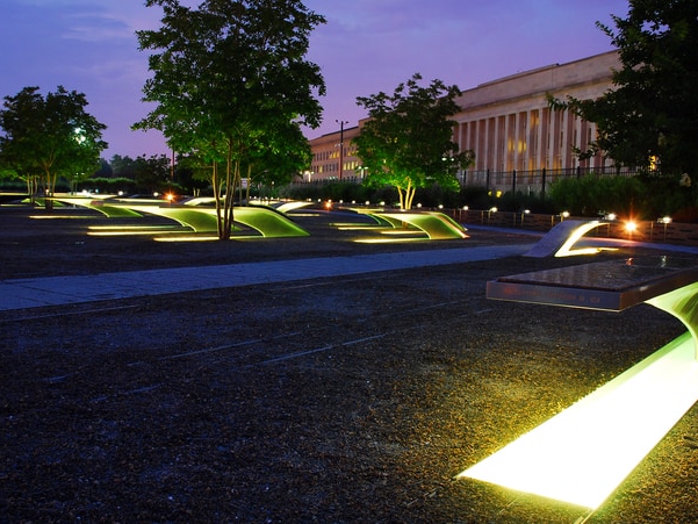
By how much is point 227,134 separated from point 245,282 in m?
10.3

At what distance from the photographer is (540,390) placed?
567 centimetres

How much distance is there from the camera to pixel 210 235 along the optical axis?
81.7 feet

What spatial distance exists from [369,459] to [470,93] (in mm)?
79903

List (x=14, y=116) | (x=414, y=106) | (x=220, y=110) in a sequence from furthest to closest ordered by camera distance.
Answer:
(x=14, y=116), (x=414, y=106), (x=220, y=110)

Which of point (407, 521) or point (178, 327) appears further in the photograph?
point (178, 327)

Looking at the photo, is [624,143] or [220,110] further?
[220,110]

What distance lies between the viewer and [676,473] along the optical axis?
13.0 ft

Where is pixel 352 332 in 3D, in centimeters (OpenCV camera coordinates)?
(4, 81, 786)

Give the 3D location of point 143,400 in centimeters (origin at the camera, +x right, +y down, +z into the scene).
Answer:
(-155, 104, 513)

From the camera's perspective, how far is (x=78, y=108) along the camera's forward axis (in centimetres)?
4319

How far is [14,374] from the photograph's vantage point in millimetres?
5755

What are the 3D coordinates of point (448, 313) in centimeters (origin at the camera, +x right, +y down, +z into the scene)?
(136, 70, 933)

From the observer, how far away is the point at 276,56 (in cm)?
2059

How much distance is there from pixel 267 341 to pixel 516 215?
3027cm

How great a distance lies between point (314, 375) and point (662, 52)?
920 centimetres

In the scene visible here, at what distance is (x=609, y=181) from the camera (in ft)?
106

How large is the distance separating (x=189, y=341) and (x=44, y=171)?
43607 mm

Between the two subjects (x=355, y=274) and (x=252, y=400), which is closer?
(x=252, y=400)

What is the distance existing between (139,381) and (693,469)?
4087mm

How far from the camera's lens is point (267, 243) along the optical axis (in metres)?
21.6

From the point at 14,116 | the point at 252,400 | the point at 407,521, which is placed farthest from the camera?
the point at 14,116

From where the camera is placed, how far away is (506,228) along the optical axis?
115 ft
